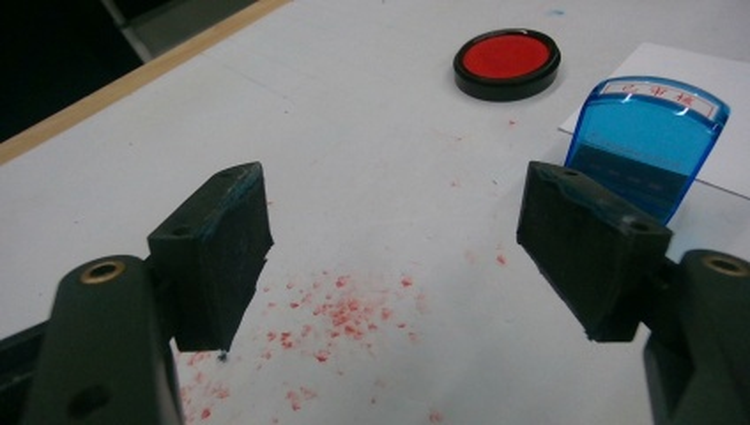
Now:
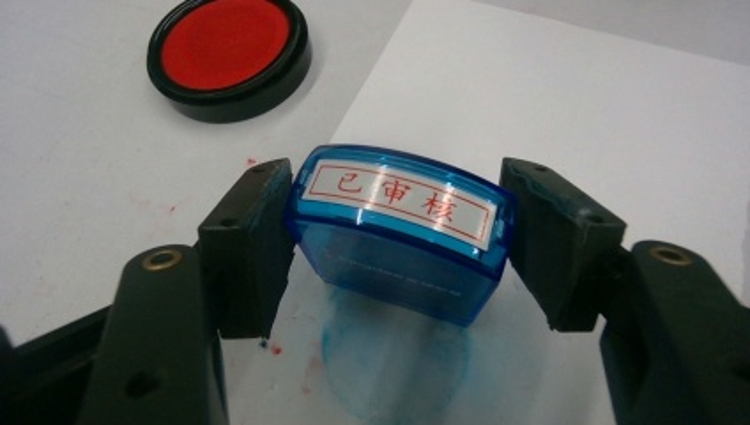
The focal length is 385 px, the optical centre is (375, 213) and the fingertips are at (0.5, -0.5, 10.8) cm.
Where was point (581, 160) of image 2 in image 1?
out of view
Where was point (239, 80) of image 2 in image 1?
[513, 75]
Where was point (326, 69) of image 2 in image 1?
[567, 81]
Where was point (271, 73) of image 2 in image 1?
[535, 74]
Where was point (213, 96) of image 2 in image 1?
[495, 81]
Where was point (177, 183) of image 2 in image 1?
[462, 127]
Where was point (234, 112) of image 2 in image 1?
[504, 94]
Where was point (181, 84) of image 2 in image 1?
[474, 72]
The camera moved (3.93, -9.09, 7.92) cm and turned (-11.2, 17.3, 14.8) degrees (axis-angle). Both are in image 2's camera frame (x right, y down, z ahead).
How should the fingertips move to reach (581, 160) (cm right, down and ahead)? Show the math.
Same point in image 1: out of view, so can't triangulate
Depth ~ 14.2 cm
Right of the camera = (x - centre x) * depth / focal length = (581 - 375) * 14.2 / 385 = 7.6 cm
Down from the camera = (y - centre y) * depth / focal length = (160 - 213) * 14.2 / 385 = -2.0 cm
Offset = (right, down, depth) - fingertips = (7.6, -2.0, 14.2) - (0.5, -0.5, 10.8) = (7.1, -1.5, 3.4) cm
Is that point where the fingertips would close? no
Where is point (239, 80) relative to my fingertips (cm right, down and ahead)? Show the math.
Same point in image 1: (513, 75)
Lens distortion: small
With the camera's turn undone = (513, 75) rotated by (11.2, -17.3, -14.8) degrees = (348, -26)
Disparity in x = 348 - 239 = 109 px
Pixels from centre = 348 - 375 = -27 px
Depth = (focal length * move right - pixels from centre * move ahead) / disparity = (385 * 3.93 - (-27) * 7.92) / 109 = (1513.05 - (-213.84)) / 109 = 1726.89 / 109 = 15.8 cm
Right of the camera = (x - centre x) * depth / focal length = (239 - 375) * 15.8 / 385 = -5.6 cm
Down from the camera = (y - centre y) * depth / focal length = (80 - 213) * 15.8 / 385 = -5.5 cm
Offset = (right, down, depth) - fingertips = (-5.6, -5.5, 15.8) - (0.5, -0.5, 10.8) = (-6.1, -5.0, 5.0) cm
Is that point where the fingertips would close? no
